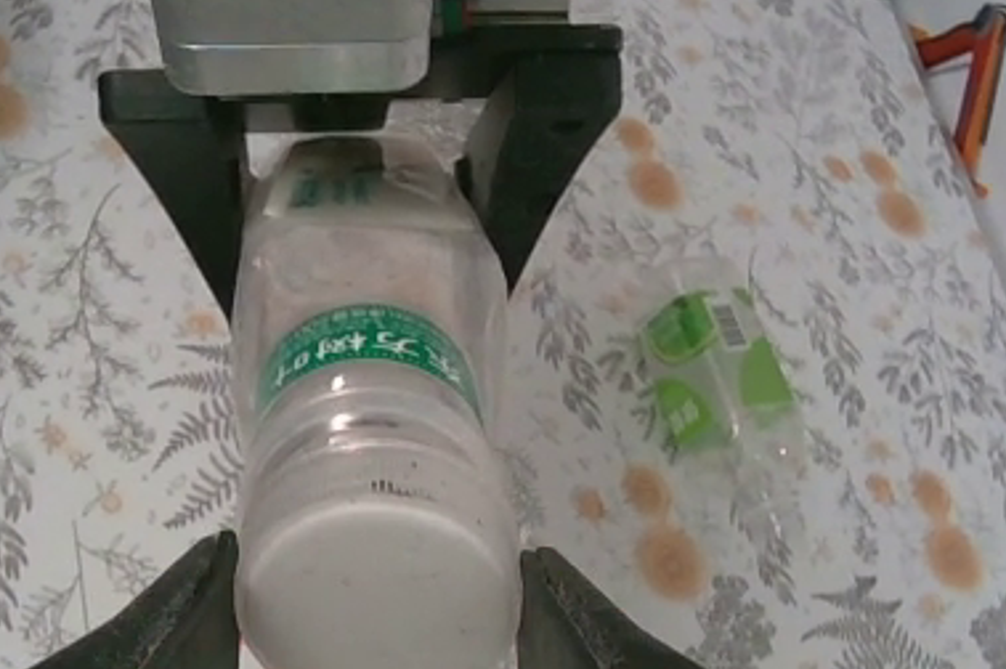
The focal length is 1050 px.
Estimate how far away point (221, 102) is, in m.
0.227
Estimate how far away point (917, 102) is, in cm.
81.1
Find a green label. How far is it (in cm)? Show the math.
Pixel: (383, 333)
Opposite edges: (269, 357), (466, 360)
Apparent size = √((466 - 269)² + (360 - 357)²) = 197 px
Real size ≈ 3.4 cm
Distance = focal length · real size / apparent size = 1050 · 3.4 / 197 = 18.1 cm
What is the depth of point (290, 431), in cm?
15.6
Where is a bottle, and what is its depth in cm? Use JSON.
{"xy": [378, 590], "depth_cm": 13.8}
